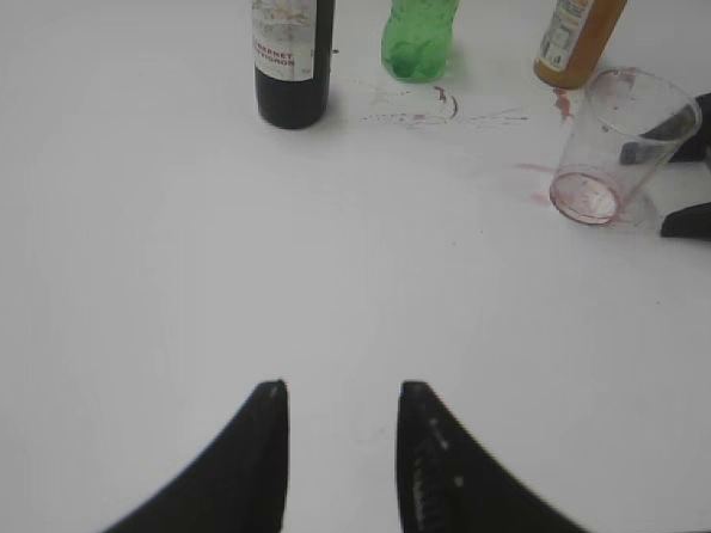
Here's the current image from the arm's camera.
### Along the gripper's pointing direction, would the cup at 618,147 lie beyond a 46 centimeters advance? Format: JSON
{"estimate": false}

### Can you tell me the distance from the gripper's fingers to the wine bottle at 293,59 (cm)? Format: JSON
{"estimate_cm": 37.5}

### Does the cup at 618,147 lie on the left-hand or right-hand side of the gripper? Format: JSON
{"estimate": "right"}

